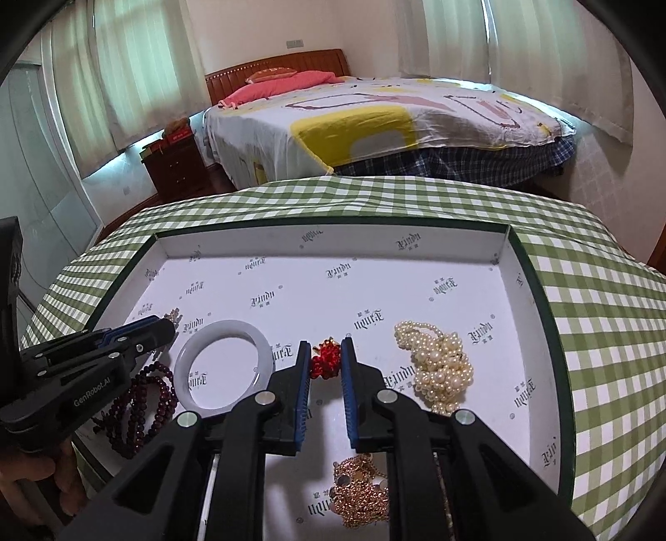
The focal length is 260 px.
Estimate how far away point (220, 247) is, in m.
0.219
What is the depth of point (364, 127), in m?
0.340
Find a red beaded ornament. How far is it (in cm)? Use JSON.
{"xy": [324, 365], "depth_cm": 11.7}
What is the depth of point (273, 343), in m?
0.155
